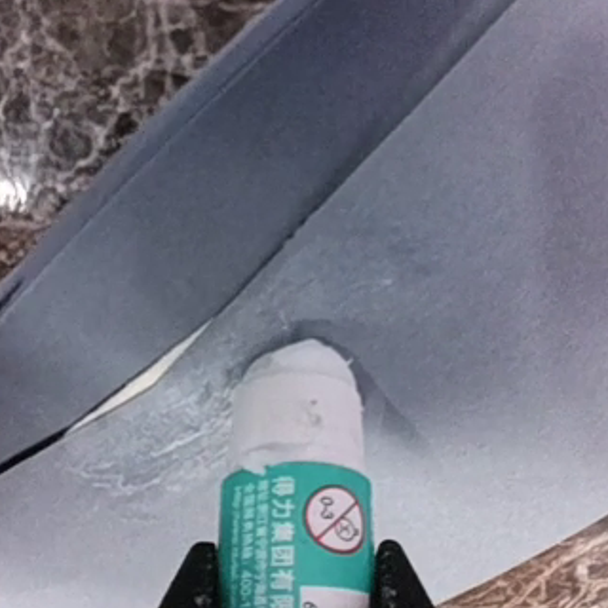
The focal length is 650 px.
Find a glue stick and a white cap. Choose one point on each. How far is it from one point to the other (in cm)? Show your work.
Glue stick: pixel (295, 494), depth ≈ 8.4 cm
White cap: pixel (295, 398), depth ≈ 9.5 cm
Difference in the image plane ≈ 1.1 cm
Depth difference = 9.5 - 8.4 = 1.1 cm
Distance = √(difference in the image plane² + depth difference²) = √(1.1² + 1.1²) = 1.6 cm
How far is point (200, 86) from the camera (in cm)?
9.3
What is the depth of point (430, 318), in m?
0.102
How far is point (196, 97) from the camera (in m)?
0.094
